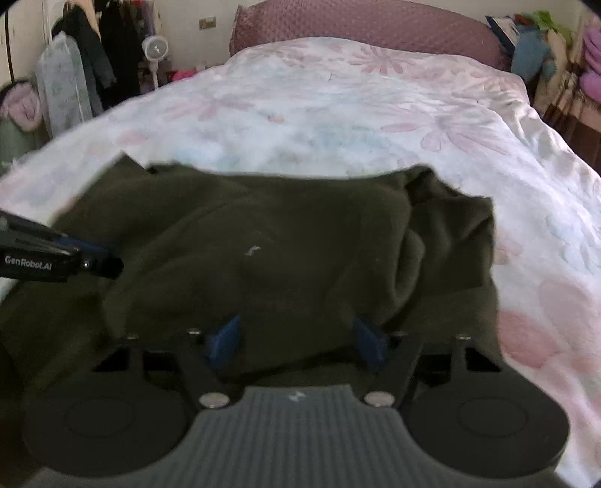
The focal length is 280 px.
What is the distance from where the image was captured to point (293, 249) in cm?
16.6

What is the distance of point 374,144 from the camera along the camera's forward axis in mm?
448

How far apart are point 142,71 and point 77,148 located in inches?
78.03

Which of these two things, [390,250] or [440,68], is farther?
[440,68]

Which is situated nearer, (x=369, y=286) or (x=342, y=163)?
(x=369, y=286)

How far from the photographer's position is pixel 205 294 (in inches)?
5.60

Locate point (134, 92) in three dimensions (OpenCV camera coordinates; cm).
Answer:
(-135.9, -134.7, 176.4)

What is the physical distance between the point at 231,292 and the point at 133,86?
2500mm

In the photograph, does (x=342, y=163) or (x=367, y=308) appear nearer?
(x=367, y=308)

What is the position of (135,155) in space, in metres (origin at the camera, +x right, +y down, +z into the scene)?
(-0.306, -0.187, 0.445)

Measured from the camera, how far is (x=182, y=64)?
2054 mm

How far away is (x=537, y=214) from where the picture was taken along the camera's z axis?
310 mm

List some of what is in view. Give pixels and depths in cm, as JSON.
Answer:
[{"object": "flowery white-and-pink bed cover", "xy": [338, 112], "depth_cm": 58.4}]

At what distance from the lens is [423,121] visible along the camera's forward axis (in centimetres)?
57.1

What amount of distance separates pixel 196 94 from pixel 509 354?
41.86 inches

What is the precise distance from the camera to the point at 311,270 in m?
0.155

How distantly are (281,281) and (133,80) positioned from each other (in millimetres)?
2507

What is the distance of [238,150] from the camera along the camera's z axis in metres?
0.446
